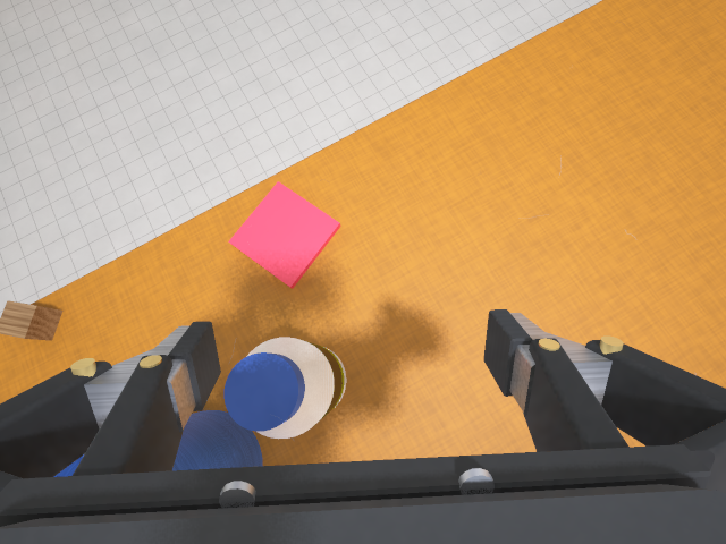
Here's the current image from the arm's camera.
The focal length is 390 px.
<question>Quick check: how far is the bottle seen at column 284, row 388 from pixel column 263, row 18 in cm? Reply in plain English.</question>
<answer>Just about 125.1 centimeters.</answer>
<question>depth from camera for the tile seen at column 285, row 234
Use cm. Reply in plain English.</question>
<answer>Looks like 28.0 centimeters.</answer>
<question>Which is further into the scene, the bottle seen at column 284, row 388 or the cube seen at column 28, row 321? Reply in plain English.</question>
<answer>Probably the cube.</answer>
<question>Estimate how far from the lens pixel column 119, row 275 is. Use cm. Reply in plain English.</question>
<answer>28.6 centimeters.</answer>
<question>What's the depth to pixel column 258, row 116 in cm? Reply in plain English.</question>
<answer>About 103.1 centimeters from the camera.</answer>
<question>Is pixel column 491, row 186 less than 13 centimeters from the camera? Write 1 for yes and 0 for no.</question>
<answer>0</answer>
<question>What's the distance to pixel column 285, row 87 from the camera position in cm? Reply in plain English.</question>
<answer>The depth is 104.7 centimeters.</answer>
